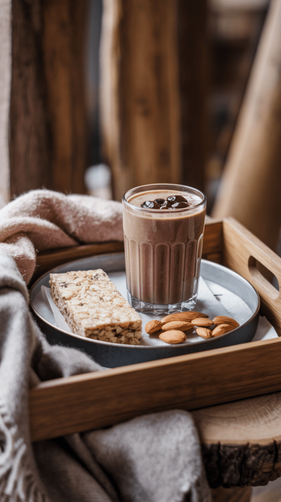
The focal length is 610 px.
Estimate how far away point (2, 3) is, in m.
0.830
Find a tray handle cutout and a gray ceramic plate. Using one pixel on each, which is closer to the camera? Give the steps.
Tray handle cutout: pixel (264, 277), depth ≈ 64.8 cm
Gray ceramic plate: pixel (149, 342), depth ≈ 55.9 cm
Compare the depths: 55.9 < 64.8
Closer to the camera: gray ceramic plate
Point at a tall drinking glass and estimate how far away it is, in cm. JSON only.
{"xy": [163, 246], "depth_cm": 58.5}
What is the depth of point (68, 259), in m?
0.701
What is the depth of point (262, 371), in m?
0.525
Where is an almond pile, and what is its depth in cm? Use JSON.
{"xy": [190, 323], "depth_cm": 57.5}
